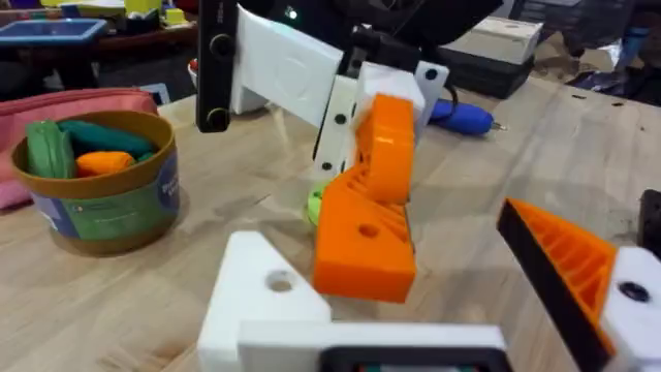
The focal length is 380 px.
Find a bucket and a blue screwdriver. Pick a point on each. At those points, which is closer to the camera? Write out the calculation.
Bucket: at (111, 212), depth ≈ 33.9 cm
Blue screwdriver: at (469, 122), depth ≈ 59.8 cm
Depths: 33.9 < 59.8
Closer to the camera: bucket
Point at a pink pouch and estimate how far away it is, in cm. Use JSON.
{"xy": [54, 106], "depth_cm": 44.7}
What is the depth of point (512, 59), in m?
0.746
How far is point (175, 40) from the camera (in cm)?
145.1
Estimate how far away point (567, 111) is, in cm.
72.7
